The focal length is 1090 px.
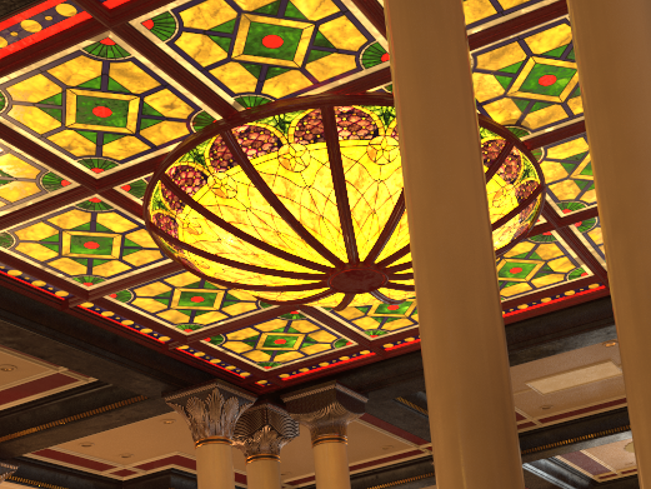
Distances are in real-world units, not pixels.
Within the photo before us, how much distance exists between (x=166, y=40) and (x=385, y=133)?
1430 mm

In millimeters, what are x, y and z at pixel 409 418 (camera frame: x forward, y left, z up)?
(12536, -920, -1940)

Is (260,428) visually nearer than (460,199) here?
No

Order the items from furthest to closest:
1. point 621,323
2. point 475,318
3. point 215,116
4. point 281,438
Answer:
1. point 281,438
2. point 215,116
3. point 475,318
4. point 621,323

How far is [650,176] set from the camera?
164 inches

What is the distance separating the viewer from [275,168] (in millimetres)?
7631

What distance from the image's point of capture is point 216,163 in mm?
7733

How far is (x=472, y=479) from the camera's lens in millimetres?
4075

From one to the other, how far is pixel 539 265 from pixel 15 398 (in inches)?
221

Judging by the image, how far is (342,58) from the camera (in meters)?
7.13

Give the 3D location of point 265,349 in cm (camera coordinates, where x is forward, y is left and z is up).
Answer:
(1114, 60, -103)

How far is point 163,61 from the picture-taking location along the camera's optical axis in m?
7.05

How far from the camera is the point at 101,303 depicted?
989cm

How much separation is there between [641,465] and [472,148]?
161 centimetres

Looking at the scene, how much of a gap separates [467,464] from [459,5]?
82.6 inches

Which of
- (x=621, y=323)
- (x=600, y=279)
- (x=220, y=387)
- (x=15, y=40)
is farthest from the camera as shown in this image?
(x=220, y=387)

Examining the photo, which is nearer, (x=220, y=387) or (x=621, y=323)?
(x=621, y=323)

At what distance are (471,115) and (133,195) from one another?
4.08 meters

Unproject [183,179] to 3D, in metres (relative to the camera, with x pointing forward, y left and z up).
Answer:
(7.94, 0.94, 0.40)

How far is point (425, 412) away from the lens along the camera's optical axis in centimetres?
1257

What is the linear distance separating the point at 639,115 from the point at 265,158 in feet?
12.0

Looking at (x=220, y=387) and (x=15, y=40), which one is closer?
(x=15, y=40)

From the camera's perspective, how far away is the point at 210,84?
7.32 meters
